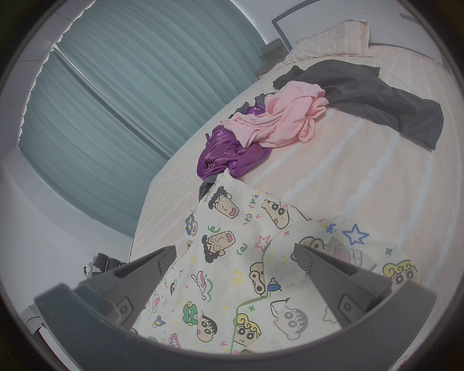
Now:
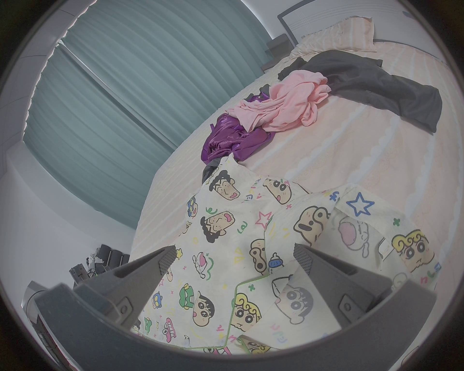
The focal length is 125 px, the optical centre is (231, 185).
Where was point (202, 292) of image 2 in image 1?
[204, 312]
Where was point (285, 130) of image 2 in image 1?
[282, 146]
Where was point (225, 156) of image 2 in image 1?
[221, 172]
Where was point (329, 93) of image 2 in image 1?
[327, 106]
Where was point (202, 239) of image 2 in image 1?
[201, 258]
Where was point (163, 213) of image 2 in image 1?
[160, 226]
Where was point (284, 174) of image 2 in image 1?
[281, 195]
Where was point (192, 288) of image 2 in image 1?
[196, 306]
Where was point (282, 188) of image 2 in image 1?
[280, 213]
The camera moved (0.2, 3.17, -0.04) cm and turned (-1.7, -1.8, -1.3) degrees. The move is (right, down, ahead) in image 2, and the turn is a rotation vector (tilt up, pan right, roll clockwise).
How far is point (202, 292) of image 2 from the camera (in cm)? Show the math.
Same point in image 1: (204, 312)
Lens distortion: too large to triangulate
Depth ≈ 14.9 cm
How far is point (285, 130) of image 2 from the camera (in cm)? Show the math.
Same point in image 1: (282, 146)
Lens distortion: too large to triangulate
Depth ≈ 25.3 cm
